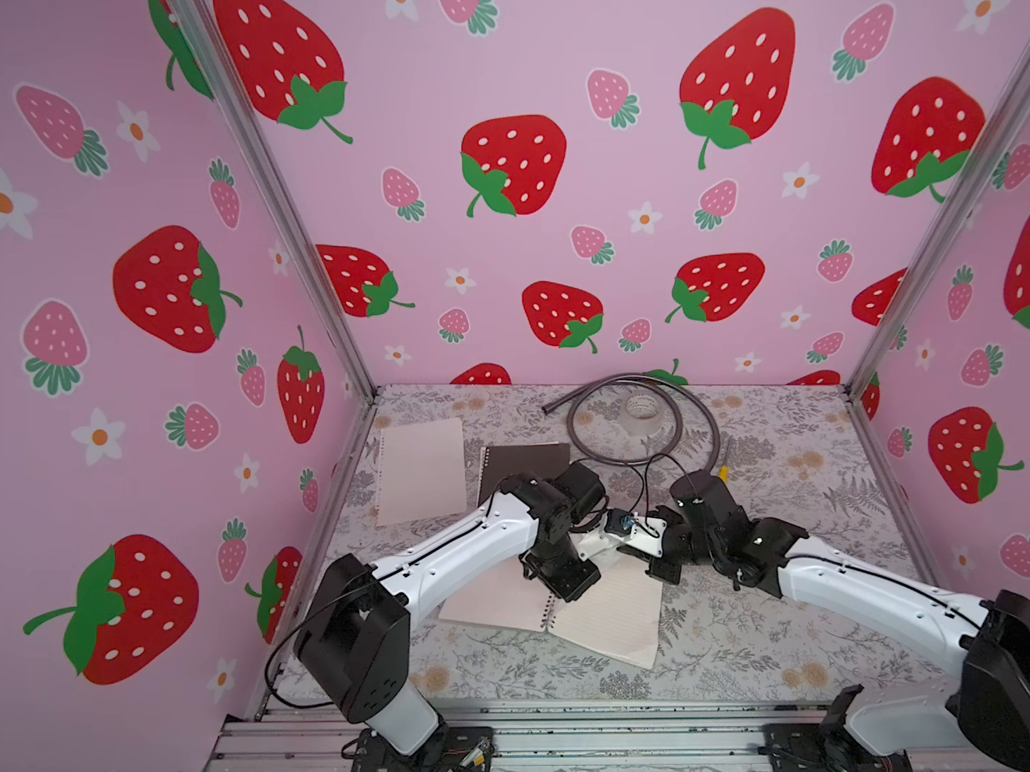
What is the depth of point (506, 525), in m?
0.55
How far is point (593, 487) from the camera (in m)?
0.70
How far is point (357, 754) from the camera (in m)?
0.75
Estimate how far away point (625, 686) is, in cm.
81.7
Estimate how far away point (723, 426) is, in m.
1.17
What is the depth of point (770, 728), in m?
0.77
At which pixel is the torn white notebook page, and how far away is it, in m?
(421, 466), 1.096 m
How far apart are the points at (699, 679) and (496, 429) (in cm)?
65.6
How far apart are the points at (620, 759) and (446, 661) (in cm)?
31.4
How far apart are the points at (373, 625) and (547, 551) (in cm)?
27.5
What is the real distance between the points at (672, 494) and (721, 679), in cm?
37.7
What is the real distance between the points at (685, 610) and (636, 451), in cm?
36.1
